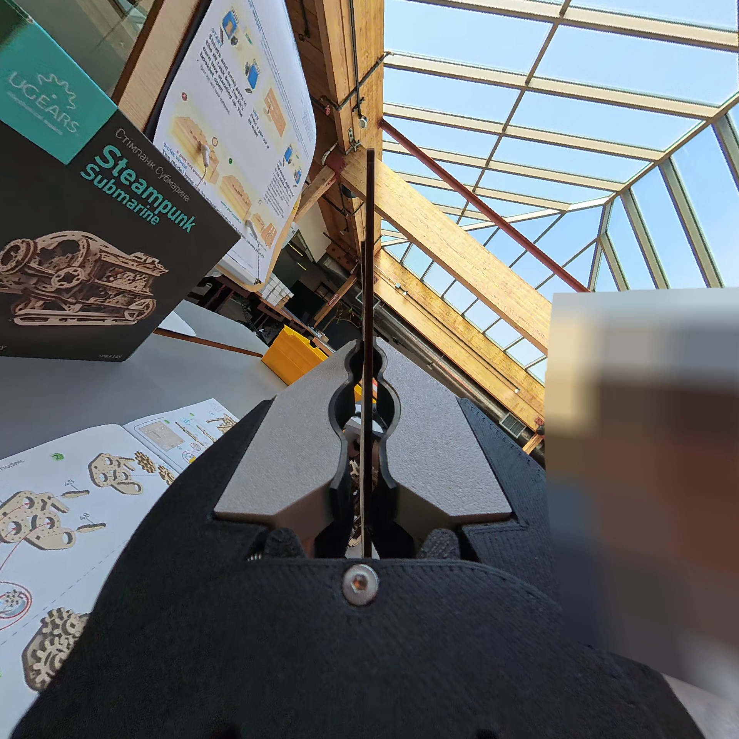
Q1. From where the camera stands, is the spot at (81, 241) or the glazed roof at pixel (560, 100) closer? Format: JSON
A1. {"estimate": "spot at (81, 241)"}

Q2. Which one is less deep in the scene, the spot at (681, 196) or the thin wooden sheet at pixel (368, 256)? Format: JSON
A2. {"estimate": "thin wooden sheet at pixel (368, 256)"}

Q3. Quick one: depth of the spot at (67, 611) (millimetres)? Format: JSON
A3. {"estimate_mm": 125}

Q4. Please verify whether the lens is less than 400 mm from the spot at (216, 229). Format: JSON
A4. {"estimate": true}

